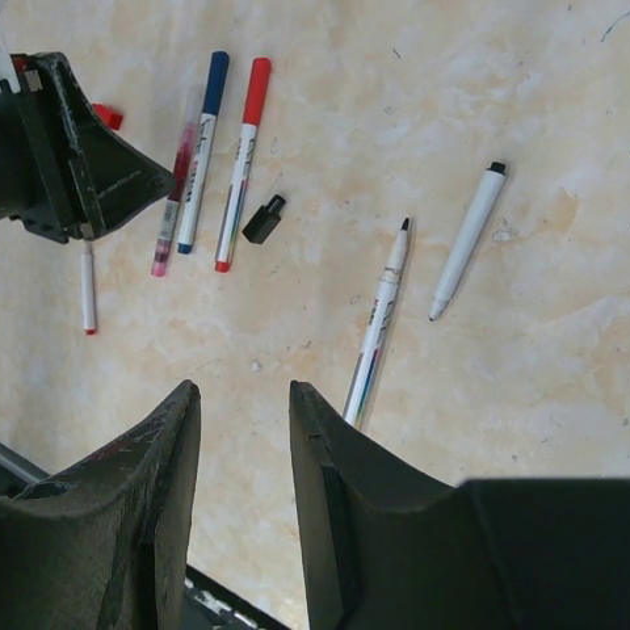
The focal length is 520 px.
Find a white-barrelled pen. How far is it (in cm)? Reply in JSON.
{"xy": [85, 261], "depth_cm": 45.0}
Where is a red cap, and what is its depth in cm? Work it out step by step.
Pixel: (261, 68)
Edges: (250, 124), (263, 58)
Size in the image = sqrt((263 - 250)^2 + (124 - 58)^2) = 67 px
Actual size ≈ 4.1 cm
Distance = focal length * actual size / size in the image = 520 * 4.1 / 67 = 31.8 cm
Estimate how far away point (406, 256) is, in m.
0.284
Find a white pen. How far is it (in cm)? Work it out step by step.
Pixel: (491, 183)
Edges: (430, 319), (500, 163)
Size in the image = sqrt((500 - 430)^2 + (319 - 163)^2) = 171 px
Actual size ≈ 8.4 cm
Distance = focal length * actual size / size in the image = 520 * 8.4 / 171 = 25.5 cm
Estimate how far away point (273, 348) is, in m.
0.339
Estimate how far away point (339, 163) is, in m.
0.308
